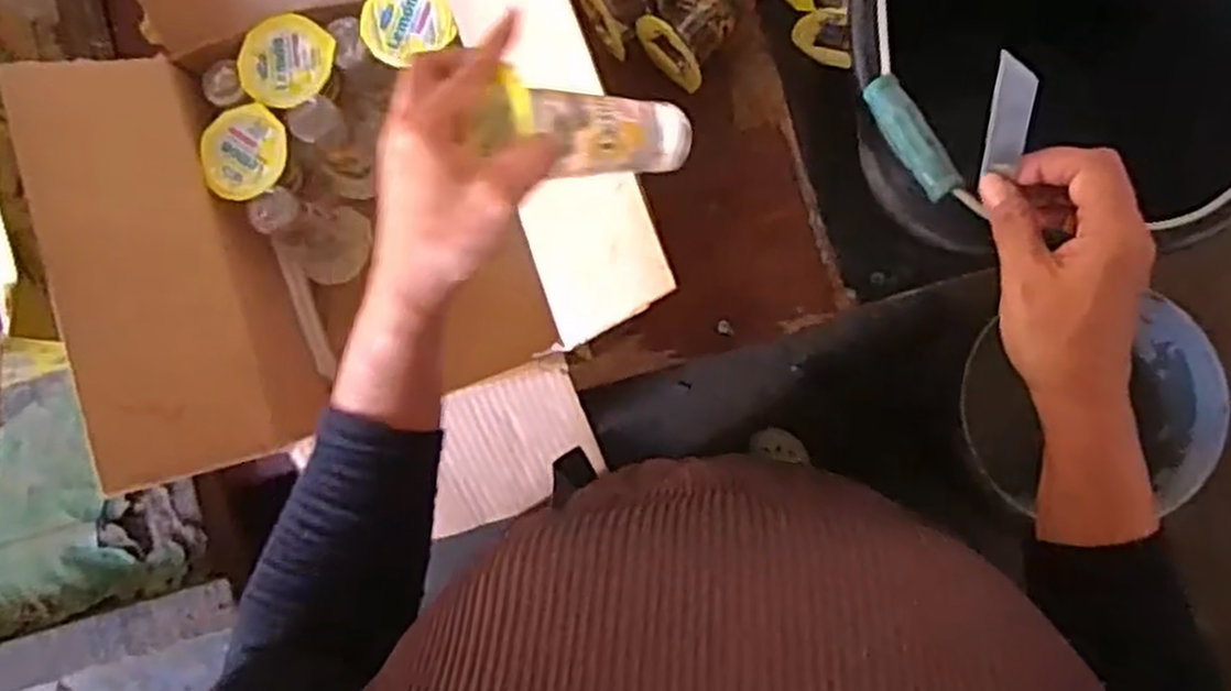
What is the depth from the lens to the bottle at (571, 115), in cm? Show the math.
Edges: (482, 109), (688, 157)
Real size parallel to the image plane ≈ 11.7 cm
Apparent size = √((688 - 482)² + (157 - 109)²) = 212 px
Focal length ≈ 870 px
Depth = focal length × real size / apparent size = 870 × 11.7 / 212 = 48.0 cm
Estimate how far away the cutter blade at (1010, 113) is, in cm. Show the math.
Edges: (1007, 50), (986, 174)
Real size parallel to the image plane ≈ 5.9 cm
Apparent size = √((1007 - 986)² + (174 - 50)²) = 126 px
Depth = focal length × real size / apparent size = 870 × 5.9 / 126 = 40.7 cm
